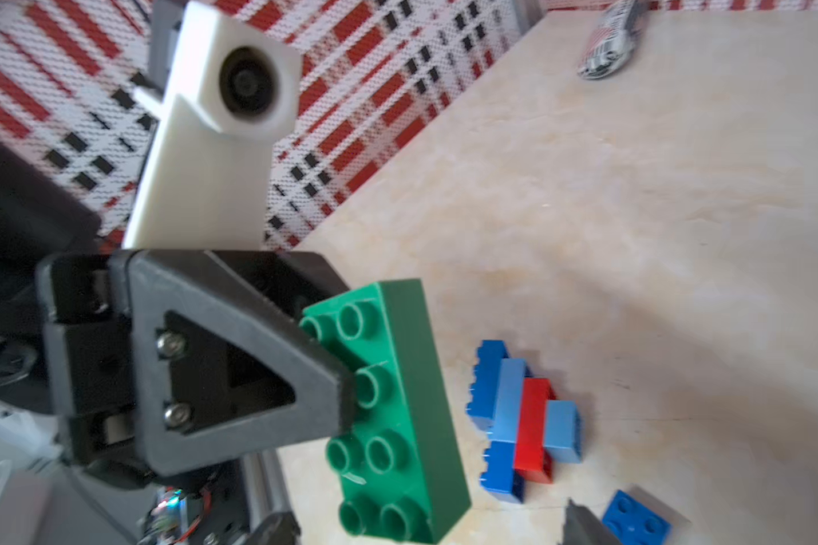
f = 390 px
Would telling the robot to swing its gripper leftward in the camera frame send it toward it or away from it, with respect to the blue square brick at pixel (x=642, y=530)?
Away from it.

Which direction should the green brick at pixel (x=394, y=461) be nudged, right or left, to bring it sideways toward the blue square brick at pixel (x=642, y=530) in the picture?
Right.

